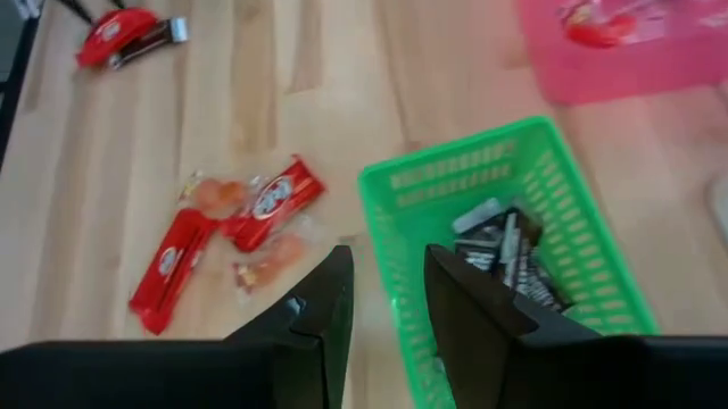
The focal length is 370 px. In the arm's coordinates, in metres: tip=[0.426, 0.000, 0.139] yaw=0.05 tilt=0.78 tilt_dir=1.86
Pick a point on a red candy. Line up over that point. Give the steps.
Red candy: pixel (294, 189)
Spot straight below the gripper: (427, 314)
Gap right in the picture ≈ -0.089 m
Gap up in the picture ≈ 0.086 m
Picture right, in the arm's axes = (cos(yaw), sin(yaw)) = (cos(0.05), sin(0.05)) = (0.999, 0.050)
Picture up, in the arm's axes = (-sin(yaw), cos(yaw)) = (-0.050, 0.999)
Move = gap right × picture right + gap up × picture up = -0.089 × (0.999, 0.050) + 0.086 × (-0.050, 0.999) = (-0.093, 0.081) m
Goal = tip + move = (0.426, 0.000) + (-0.093, 0.081) = (0.333, 0.081) m
Length of the move = √((-0.093)² + 0.081²) = 0.123 m
Lined up before the move (within 0.02 m)? 0.123 ≥ 0.02, so no
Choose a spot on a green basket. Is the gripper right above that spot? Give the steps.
Green basket: pixel (512, 163)
Spot straight below the gripper: (427, 314)
Gap right in the picture ≈ 0.058 m
Gap up in the picture ≈ 0.087 m
Picture right, in the arm's axes = (cos(yaw), sin(yaw)) = (cos(0.05), sin(0.05)) = (0.999, 0.050)
Picture up, in the arm's axes = (-sin(yaw), cos(yaw)) = (-0.050, 0.999)
Move = gap right × picture right + gap up × picture up = 0.058 × (0.999, 0.050) + 0.087 × (-0.050, 0.999) = (0.054, 0.090) m
Goal = tip + move = (0.426, 0.000) + (0.054, 0.090) = (0.480, 0.090) m
Length of the move = √(0.054² + 0.090²) = 0.105 m
Lined up (within 0.02 m)? 0.105 ≥ 0.02, so no
